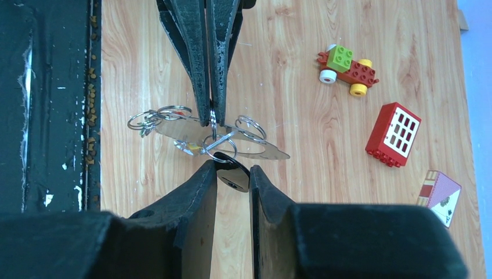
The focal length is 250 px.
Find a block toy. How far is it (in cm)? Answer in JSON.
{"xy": [390, 142], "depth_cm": 42.5}
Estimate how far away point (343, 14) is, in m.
0.462
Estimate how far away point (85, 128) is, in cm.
33.7
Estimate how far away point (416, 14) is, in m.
0.511
